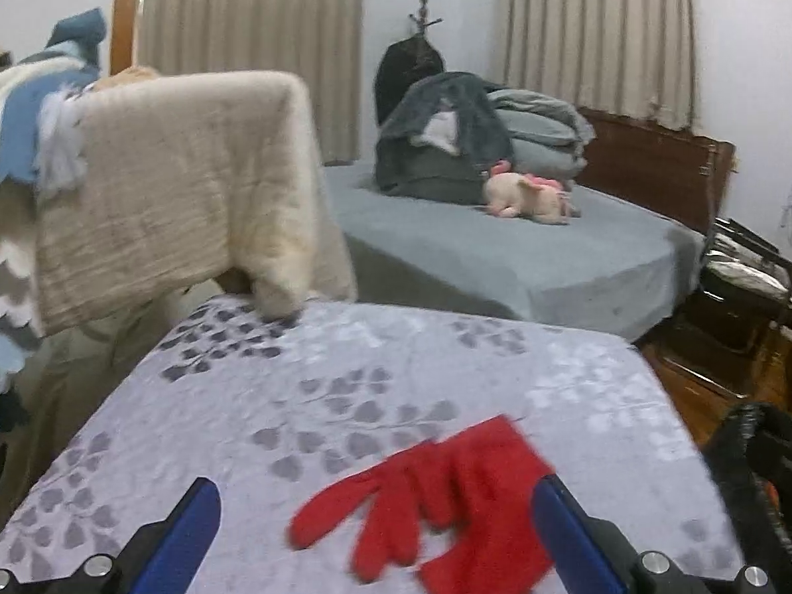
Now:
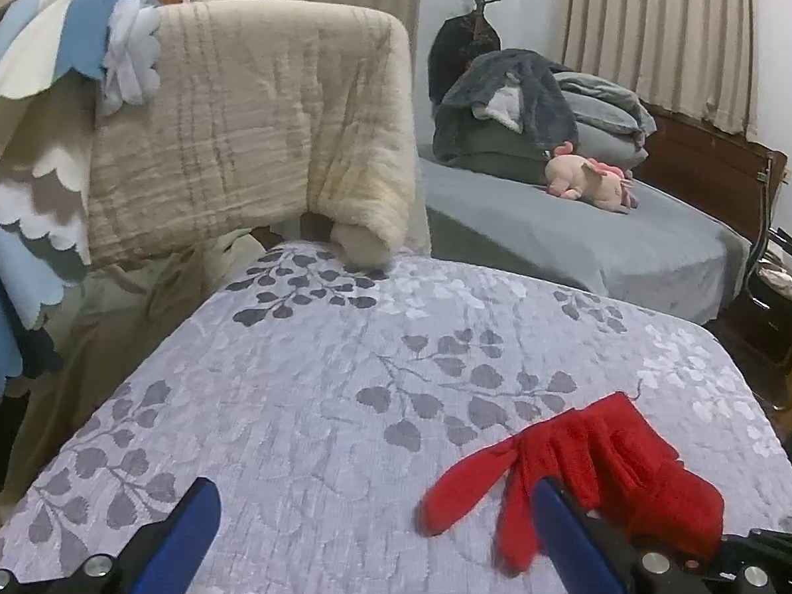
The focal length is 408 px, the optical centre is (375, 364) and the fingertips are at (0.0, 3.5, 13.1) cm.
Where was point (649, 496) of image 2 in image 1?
[498, 513]
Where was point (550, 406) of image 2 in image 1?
[426, 434]
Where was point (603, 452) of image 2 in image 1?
[458, 475]
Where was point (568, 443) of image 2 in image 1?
[423, 469]
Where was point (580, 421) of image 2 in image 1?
[438, 449]
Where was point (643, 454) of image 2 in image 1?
[496, 475]
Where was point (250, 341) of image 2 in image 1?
[173, 395]
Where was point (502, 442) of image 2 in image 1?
[366, 471]
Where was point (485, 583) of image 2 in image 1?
[342, 587]
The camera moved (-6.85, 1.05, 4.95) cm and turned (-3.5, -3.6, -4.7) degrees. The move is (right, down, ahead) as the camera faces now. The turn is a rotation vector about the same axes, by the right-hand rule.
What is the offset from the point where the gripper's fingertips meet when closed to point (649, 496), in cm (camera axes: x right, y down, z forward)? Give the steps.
Match in image 1: (498, 513)
Lens distortion: too large to triangulate
Depth by eye ~ 16.8 cm
Right of the camera ~ 14.2 cm
Down from the camera ~ 6.8 cm
Offset = (right, down, depth) - fingertips = (14.2, 6.8, 16.8) - (0.0, 3.5, 13.1) = (14.2, 3.3, 3.7) cm
Is that point where the fingertips would close? no
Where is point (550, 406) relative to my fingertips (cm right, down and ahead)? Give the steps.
Match in image 1: (426, 434)
Lens distortion: too large to triangulate
Depth by eye ~ 27.3 cm
Right of the camera ~ 12.6 cm
Down from the camera ~ 3.0 cm
Offset = (right, down, depth) - fingertips = (12.6, 3.0, 27.3) - (0.0, 3.5, 13.1) = (12.6, -0.5, 14.2) cm
Is that point where the fingertips would close? no
